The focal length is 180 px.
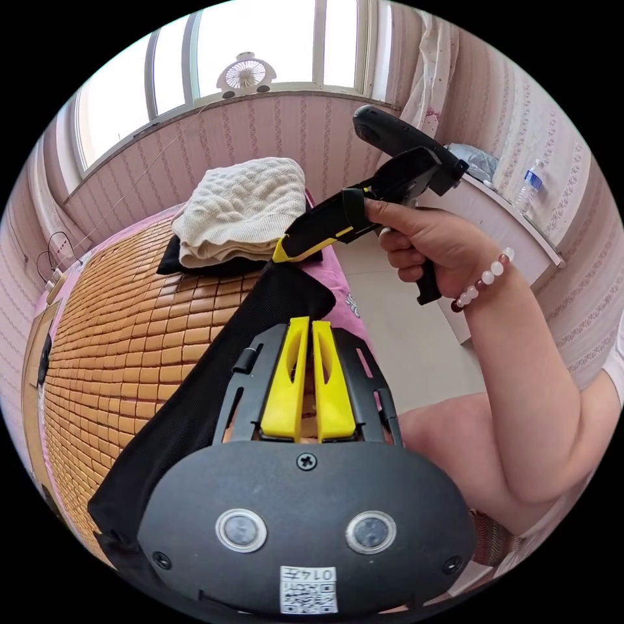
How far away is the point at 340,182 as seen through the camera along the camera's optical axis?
44.66 inches

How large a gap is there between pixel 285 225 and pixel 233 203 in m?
0.153

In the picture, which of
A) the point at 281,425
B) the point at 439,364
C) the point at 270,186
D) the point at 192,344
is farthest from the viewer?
the point at 439,364

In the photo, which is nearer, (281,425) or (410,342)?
(281,425)

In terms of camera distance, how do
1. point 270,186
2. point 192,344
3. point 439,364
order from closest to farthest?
point 192,344 → point 270,186 → point 439,364

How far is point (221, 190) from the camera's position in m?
0.324

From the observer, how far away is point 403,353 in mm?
987

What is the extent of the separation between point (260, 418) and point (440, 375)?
1185 mm

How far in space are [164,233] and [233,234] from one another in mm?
398

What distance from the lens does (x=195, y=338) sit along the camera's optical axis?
0.855 ft

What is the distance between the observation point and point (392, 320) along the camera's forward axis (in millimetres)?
1095

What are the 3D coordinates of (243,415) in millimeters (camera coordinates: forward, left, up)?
(62, 28, -38)

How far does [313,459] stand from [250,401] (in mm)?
35

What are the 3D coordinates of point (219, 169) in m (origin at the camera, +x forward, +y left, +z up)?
(0.369, 0.270, 0.423)

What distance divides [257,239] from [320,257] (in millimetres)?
132

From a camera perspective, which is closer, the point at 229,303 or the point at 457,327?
the point at 229,303

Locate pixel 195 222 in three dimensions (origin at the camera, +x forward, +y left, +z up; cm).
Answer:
(26.8, 22.0, 17.9)

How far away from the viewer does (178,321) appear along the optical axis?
27.6 centimetres

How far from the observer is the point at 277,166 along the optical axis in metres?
0.368

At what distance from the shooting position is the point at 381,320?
42.92 inches

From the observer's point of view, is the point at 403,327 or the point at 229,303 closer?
the point at 229,303

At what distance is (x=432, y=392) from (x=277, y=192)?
1.152m

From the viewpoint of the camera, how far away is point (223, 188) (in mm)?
329
